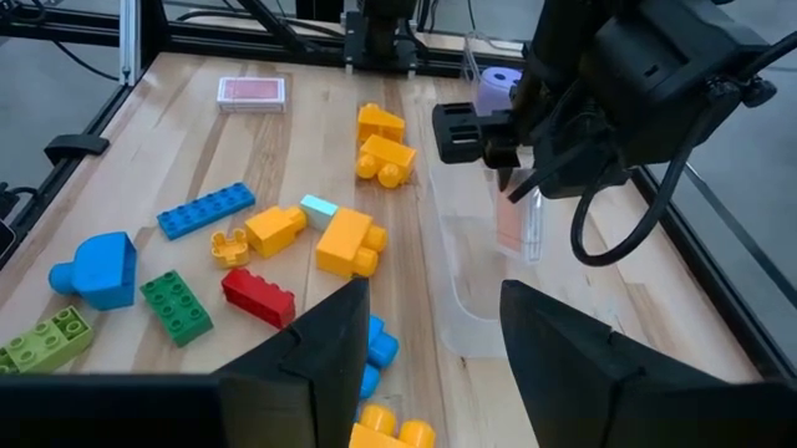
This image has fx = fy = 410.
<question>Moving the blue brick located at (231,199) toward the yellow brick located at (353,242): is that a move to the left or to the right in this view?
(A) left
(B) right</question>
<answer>B</answer>
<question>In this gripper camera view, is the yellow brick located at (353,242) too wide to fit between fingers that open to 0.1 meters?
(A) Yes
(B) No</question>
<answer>B</answer>
